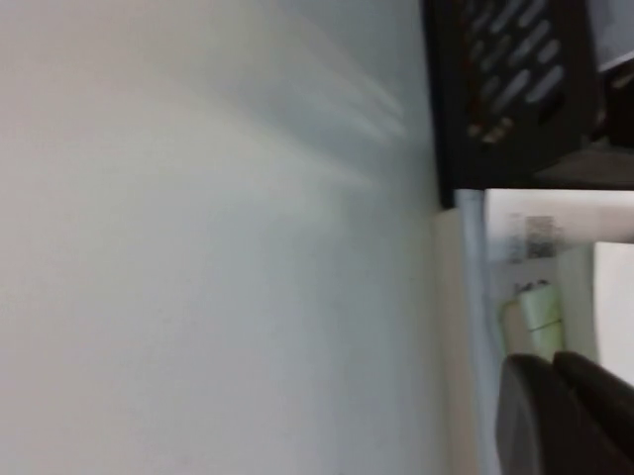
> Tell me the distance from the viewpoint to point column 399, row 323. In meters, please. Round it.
roughly 0.33 meters
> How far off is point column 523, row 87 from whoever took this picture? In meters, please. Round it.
roughly 0.31 meters
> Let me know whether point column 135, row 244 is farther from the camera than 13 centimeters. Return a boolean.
true
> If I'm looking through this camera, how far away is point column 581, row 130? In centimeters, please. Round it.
roughly 27 centimeters
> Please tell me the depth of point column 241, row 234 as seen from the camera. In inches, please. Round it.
roughly 12 inches
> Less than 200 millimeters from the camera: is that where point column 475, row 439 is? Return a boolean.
false
